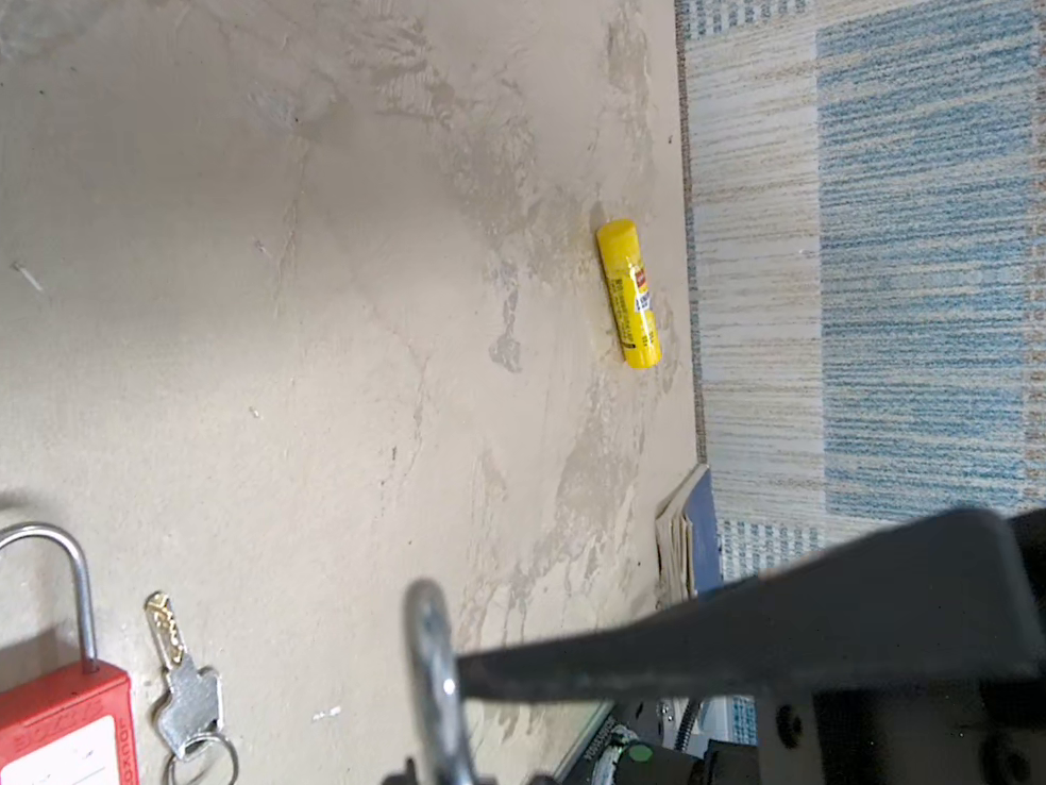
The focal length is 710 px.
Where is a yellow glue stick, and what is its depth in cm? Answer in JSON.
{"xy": [616, 238], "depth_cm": 46.8}
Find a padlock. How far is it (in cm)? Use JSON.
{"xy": [41, 748], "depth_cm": 17.5}
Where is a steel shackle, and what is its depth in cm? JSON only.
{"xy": [19, 531], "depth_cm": 17.8}
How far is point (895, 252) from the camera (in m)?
0.598
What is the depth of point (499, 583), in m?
0.385
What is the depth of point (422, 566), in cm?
33.0
